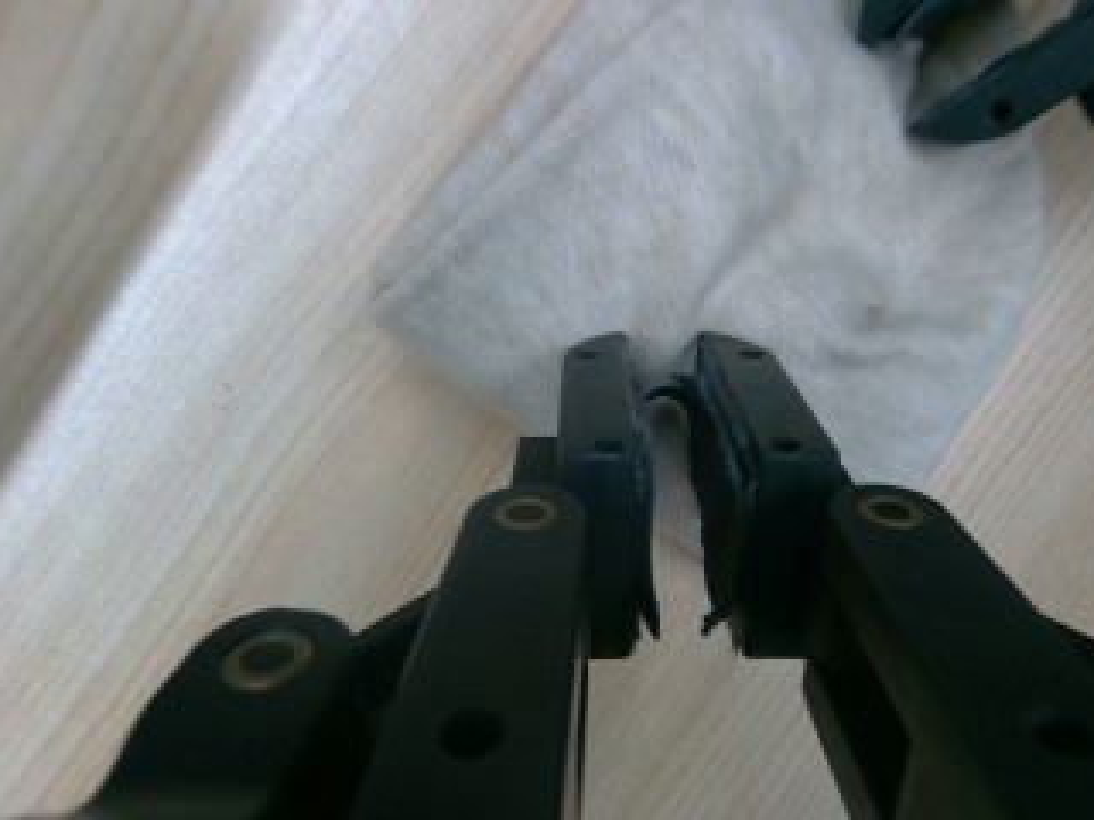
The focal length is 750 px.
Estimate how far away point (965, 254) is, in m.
0.110
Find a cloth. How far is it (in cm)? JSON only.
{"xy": [695, 189], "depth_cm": 9.7}
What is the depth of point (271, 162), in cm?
11.9
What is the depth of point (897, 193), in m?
0.107
